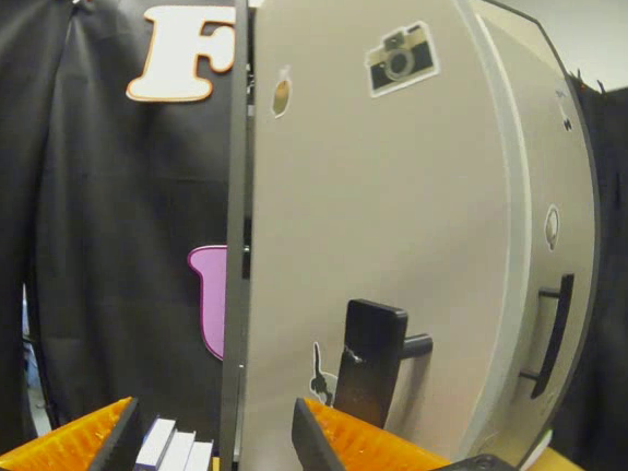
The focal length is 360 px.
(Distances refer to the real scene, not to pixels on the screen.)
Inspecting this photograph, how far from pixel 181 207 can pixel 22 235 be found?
31.3 centimetres

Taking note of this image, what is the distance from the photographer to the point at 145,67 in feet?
1.89

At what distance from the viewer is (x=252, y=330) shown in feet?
0.98

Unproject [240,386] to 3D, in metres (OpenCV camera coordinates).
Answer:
(-0.064, 0.167, 0.306)

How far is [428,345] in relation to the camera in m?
0.14

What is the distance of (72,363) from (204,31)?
85.0 centimetres

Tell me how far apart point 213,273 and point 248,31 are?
48.0 cm

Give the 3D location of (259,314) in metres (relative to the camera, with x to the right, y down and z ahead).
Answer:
(-0.045, 0.076, 0.288)

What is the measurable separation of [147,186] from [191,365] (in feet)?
1.39

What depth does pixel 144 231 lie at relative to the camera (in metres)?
0.61

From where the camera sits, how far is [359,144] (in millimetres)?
193

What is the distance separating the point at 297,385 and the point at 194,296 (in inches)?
18.32

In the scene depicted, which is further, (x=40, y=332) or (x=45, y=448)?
(x=40, y=332)

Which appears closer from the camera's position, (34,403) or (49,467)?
(49,467)

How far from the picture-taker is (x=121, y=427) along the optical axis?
0.292 feet

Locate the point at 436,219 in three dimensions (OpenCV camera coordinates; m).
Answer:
(0.056, -0.009, 0.152)

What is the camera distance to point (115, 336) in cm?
58.8

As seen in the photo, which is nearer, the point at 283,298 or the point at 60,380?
the point at 283,298

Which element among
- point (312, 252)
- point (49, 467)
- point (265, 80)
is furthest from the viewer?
point (265, 80)

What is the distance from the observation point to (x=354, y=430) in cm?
11.5

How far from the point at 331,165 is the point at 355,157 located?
0.02 meters

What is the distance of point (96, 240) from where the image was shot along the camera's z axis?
573 mm

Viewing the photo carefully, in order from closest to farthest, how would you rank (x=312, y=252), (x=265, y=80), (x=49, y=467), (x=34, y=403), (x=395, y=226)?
(x=49, y=467), (x=395, y=226), (x=312, y=252), (x=265, y=80), (x=34, y=403)
